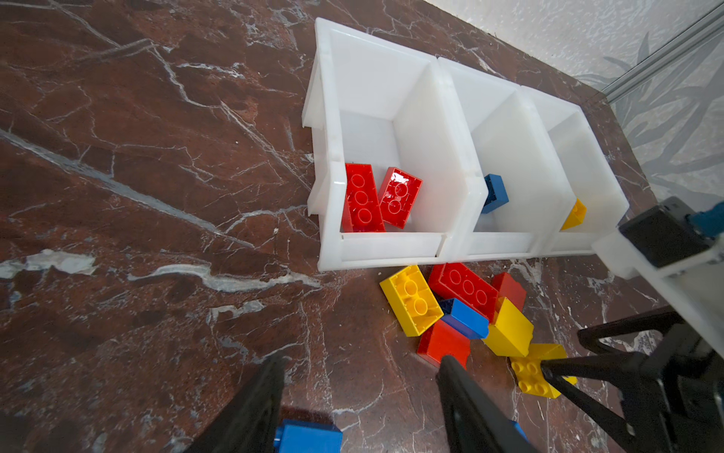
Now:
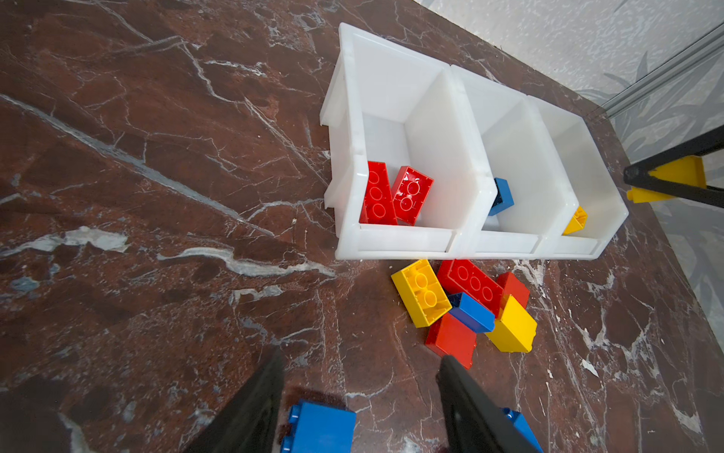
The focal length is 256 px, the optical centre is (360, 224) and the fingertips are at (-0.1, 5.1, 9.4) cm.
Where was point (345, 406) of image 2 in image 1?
[332, 424]
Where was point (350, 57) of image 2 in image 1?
[327, 55]
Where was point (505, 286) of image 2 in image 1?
[500, 288]
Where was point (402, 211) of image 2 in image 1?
[391, 214]
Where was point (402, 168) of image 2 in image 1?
[390, 169]
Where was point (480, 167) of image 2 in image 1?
[470, 166]
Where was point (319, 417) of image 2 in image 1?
[303, 438]
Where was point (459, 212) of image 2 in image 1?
[448, 214]
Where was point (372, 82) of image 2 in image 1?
[355, 79]
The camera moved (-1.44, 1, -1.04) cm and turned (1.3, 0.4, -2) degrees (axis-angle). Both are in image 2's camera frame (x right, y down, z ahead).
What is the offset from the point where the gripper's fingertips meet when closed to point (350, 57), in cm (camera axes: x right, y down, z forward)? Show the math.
Match in image 1: (327, 55)
Lens distortion: small
With the camera's turn undone = (327, 55) rotated by (-1.3, -0.4, 2) degrees = (331, 62)
Shift in x = 331 - 350 = -19 px
Pixels from centre = 331 - 360 = -29 px
Depth = (focal length · move right - pixels from centre · move ahead) / shift = (256 · (-1.44) - (-29) · (-1.04)) / (-19) = (-368.64 - 30.16) / (-19) = -398.8 / (-19) = 21.0 cm
Right of the camera ≈ -0.9 cm
Down from the camera ≈ -12.9 cm
Offset = (right, down, depth) - fingertips = (-0.9, -12.9, 21.0) - (-0.1, 5.1, 9.4) = (-0.8, -18.0, 11.6) cm
Is that point where the fingertips would close? no
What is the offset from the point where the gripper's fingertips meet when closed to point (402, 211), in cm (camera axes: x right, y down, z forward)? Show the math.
Match in image 1: (391, 214)
Lens distortion: small
With the camera's turn undone = (391, 214) rotated by (-1.3, -0.4, 2) degrees = (389, 221)
Shift in x = 389 - 402 = -13 px
Pixels from centre = 389 - 360 = 29 px
Depth = (focal length · move right - pixels from centre · move ahead) / shift = (256 · (-1.44) - 29 · (-1.04)) / (-13) = (-368.64 - (-30.16)) / (-13) = -338.48 / (-13) = 26.0 cm
Right of the camera = (x - centre x) · depth / focal length = (402 - 360) · 26.0 / 256 = 4.3 cm
Down from the camera = (y - centre y) · depth / focal length = (211 - 224) · 26.0 / 256 = -1.3 cm
Offset = (right, down, depth) - fingertips = (4.3, -1.3, 26.0) - (-0.1, 5.1, 9.4) = (4.4, -6.4, 16.6) cm
Is that point where the fingertips would close? no
